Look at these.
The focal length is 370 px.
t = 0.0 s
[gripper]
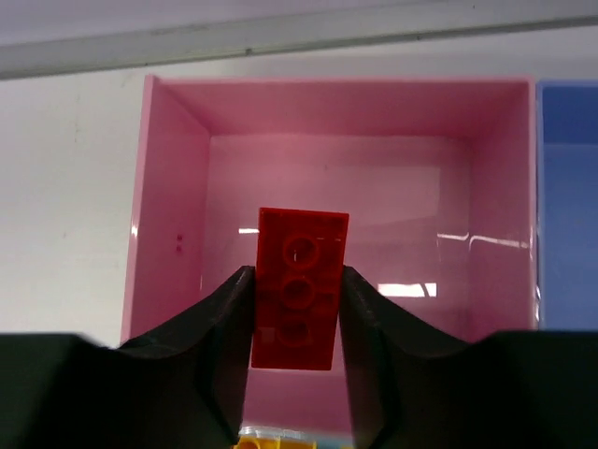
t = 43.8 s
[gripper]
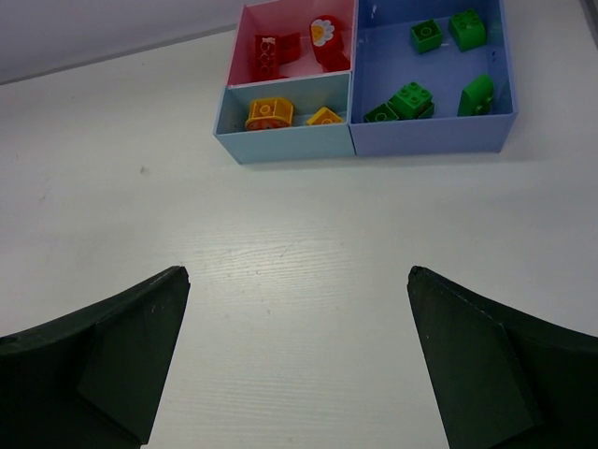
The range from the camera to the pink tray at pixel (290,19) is 537 mm.
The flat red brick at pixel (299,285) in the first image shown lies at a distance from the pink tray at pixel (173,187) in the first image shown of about 90 mm.
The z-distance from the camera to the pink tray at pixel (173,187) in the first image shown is 184 mm.
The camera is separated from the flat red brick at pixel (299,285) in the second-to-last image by 134 mm.
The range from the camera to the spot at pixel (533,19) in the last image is 468 mm.
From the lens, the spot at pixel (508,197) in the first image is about 160 mm away.
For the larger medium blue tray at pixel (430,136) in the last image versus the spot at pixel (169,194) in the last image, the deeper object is the spot at pixel (169,194) in the last image.
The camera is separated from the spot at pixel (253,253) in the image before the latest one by 222 mm.
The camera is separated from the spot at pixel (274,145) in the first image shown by 227 mm.
